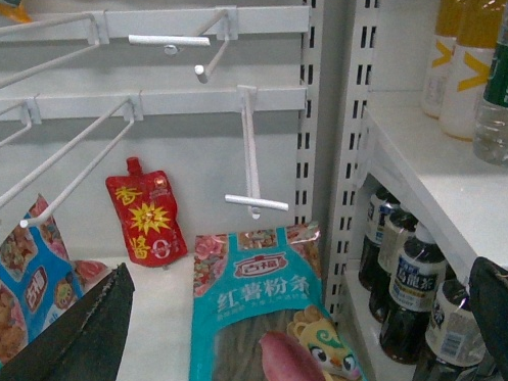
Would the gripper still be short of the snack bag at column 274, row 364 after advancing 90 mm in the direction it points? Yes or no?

yes

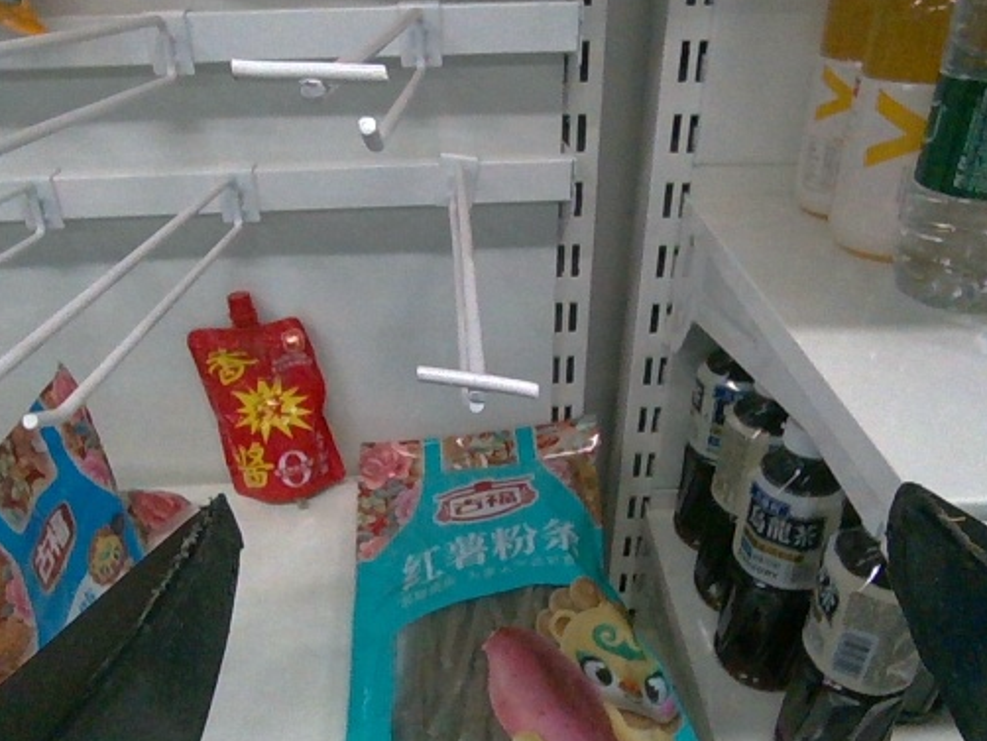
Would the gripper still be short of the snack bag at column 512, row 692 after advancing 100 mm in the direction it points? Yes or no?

yes

